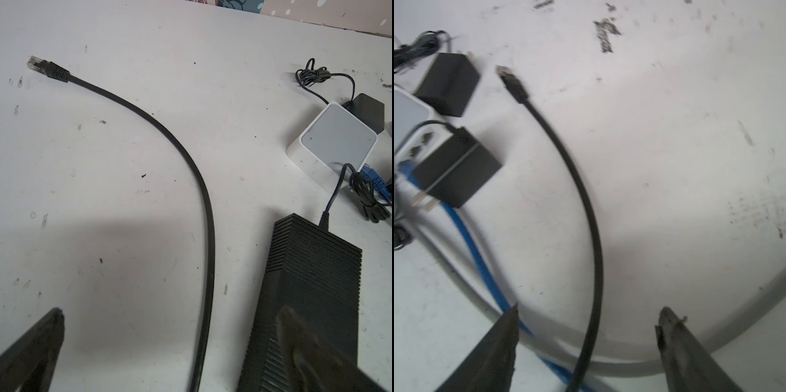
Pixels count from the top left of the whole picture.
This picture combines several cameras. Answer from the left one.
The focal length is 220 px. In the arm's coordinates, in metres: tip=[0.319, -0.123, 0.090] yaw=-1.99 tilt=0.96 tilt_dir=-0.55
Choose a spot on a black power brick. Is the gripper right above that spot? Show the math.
Black power brick: at (312, 271)
Where the gripper would land: (147, 318)
Gap right in the image ≈ 0.126 m
Gap up in the image ≈ 0.029 m
Image right, in the arm's axes = (cos(yaw), sin(yaw)) = (cos(-1.99), sin(-1.99)) = (-0.407, -0.913)
Image up, in the arm's axes = (-sin(yaw), cos(yaw)) = (0.913, -0.407)
Move = gap right × image right + gap up × image up = 0.126 × (-0.407, -0.913) + 0.029 × (0.913, -0.407) = (-0.025, -0.127) m
New position = tip + move = (0.319, -0.123) + (-0.025, -0.127) = (0.294, -0.250) m
Distance to move = √((-0.025)² + (-0.127)²) = 0.129 m
Lined up (within 0.02 m)? 0.129 ≥ 0.02, so no
